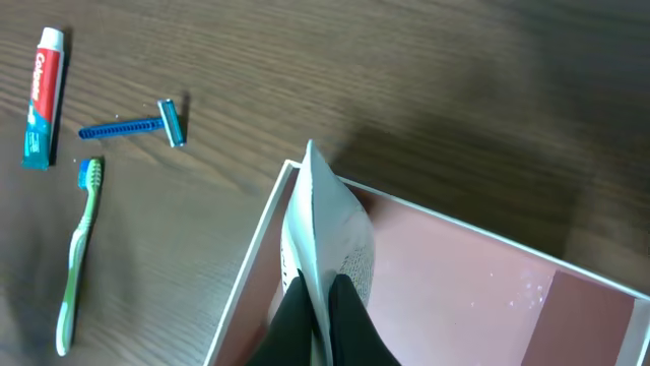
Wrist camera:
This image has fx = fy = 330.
Check the length of the toothpaste tube. Measure in cm.
14.5 cm.

What's the depth of the blue razor in this frame? Measure in cm.
31.6 cm.

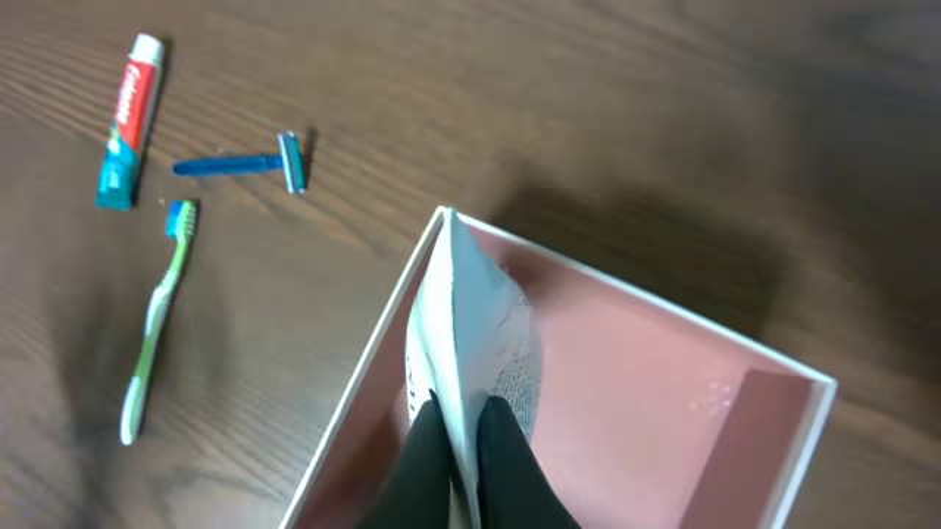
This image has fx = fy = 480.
What's the depth of the green toothbrush in this frame? Measure in cm.
36.5 cm.

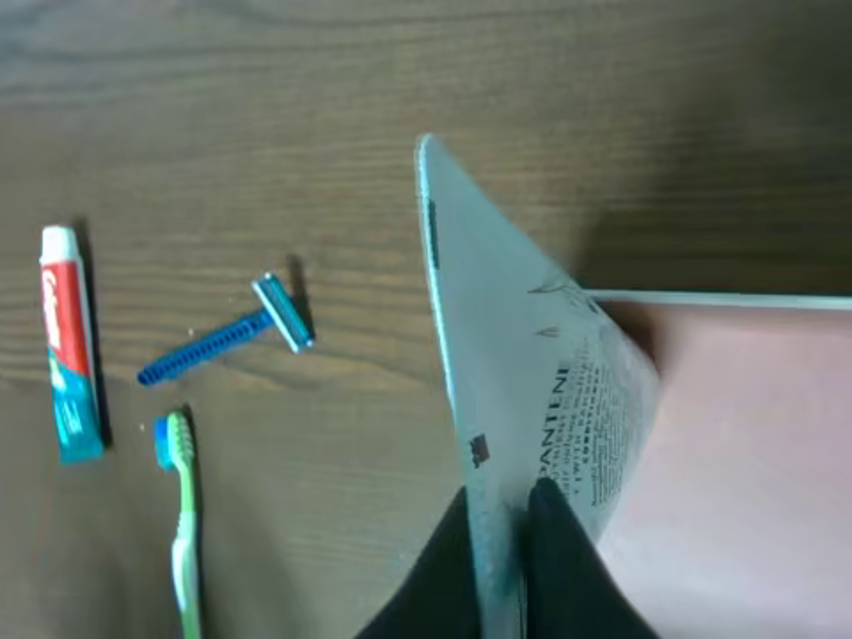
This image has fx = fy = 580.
What's the depth of the toothpaste tube @ 61,263 in this frame? Measure in cm.
34.9 cm.

